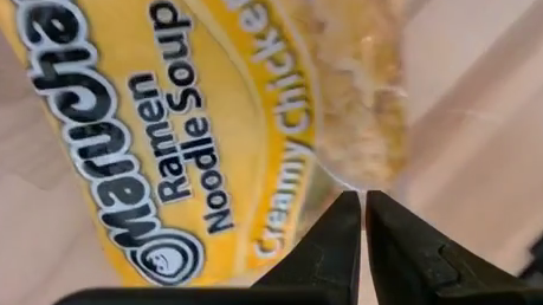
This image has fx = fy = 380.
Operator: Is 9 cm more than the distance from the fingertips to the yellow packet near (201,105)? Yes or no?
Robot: Yes
